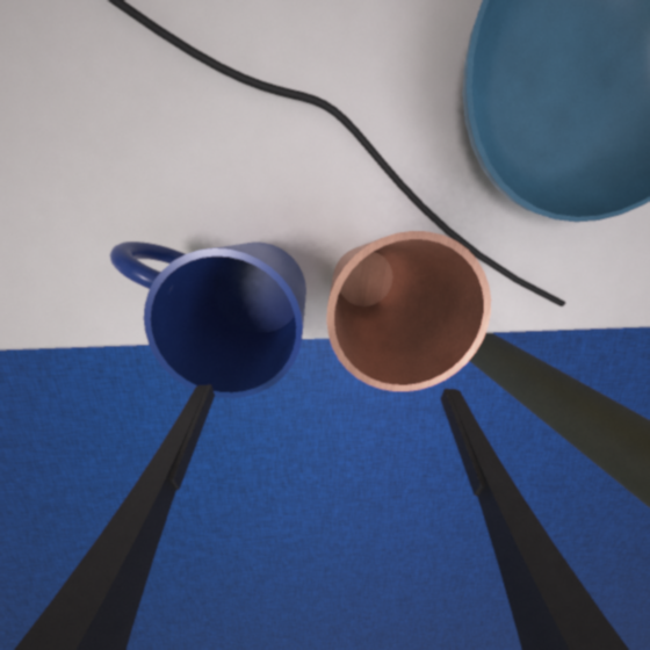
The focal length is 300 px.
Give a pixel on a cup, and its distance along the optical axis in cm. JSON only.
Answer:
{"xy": [407, 310], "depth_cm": 19.0}

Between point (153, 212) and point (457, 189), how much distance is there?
214 mm

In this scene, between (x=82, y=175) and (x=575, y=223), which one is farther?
(x=575, y=223)

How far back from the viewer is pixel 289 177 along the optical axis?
0.678ft

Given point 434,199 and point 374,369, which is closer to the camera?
point 374,369

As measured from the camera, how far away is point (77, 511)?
1.254 m

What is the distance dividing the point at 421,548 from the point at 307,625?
2.400 ft

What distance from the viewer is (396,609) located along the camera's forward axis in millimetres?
1516

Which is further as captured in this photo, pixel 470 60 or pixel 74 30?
pixel 74 30

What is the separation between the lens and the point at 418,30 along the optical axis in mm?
186

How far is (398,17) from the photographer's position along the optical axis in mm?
184

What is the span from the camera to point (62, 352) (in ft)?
3.448

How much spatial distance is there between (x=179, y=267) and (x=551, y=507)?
6.062 feet

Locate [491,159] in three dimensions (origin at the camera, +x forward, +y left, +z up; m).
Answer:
(0.195, -0.108, 0.107)

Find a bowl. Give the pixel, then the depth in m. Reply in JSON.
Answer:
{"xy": [562, 103], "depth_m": 0.197}

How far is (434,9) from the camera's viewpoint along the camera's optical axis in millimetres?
183

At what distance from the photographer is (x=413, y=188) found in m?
0.212

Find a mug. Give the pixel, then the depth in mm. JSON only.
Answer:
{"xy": [219, 312], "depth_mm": 224}

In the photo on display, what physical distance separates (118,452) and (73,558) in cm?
63.2

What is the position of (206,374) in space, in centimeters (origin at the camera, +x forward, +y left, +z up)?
(15.7, 6.2, -2.6)
